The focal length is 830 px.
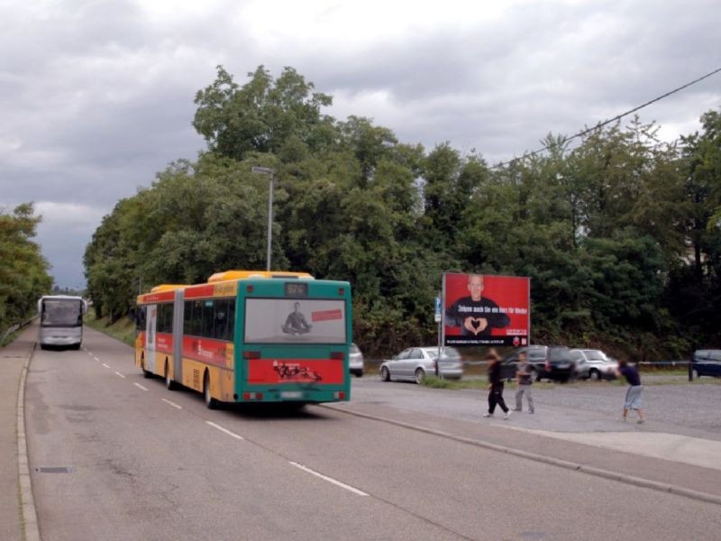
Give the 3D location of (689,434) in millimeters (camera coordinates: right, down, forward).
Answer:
(6660, 3307, 16734)

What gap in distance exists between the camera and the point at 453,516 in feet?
28.5

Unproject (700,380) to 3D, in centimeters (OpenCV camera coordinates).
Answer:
(1532, 497, 3728)

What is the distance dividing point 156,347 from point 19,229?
25.1 meters

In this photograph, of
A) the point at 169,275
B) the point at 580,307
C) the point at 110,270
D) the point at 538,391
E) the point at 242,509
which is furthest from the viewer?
the point at 110,270

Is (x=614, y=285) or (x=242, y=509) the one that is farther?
(x=614, y=285)

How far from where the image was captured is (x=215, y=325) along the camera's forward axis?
1894 cm

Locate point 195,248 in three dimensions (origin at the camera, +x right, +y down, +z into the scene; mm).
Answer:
(-8530, -1139, 42688)

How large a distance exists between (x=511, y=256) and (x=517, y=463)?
42.6 m

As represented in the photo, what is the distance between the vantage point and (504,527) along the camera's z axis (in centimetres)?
821

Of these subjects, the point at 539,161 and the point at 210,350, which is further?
the point at 539,161

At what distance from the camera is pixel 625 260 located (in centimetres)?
5503

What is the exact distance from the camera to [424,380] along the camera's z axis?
31.0m

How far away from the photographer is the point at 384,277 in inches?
1908

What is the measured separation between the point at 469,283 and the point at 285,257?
626 inches

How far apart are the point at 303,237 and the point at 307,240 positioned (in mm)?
302

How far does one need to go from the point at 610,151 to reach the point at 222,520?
57.3 m

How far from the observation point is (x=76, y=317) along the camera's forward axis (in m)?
47.9

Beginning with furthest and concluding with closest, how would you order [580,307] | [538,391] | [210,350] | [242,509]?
[580,307] > [538,391] > [210,350] > [242,509]

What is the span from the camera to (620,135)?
200 ft

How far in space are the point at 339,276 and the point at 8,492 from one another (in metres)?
37.6

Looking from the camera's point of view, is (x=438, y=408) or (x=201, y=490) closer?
(x=201, y=490)

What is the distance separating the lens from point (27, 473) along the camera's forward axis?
10414 mm
